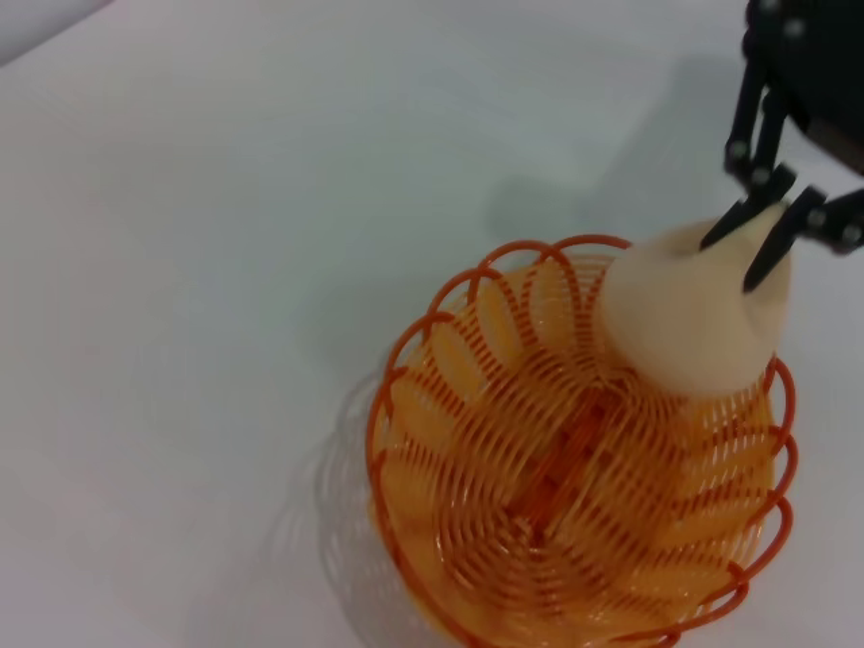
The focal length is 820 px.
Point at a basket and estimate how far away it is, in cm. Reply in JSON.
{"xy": [564, 505], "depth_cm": 31.6}
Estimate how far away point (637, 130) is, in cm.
46.2
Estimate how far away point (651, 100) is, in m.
0.479
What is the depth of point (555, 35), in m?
0.506
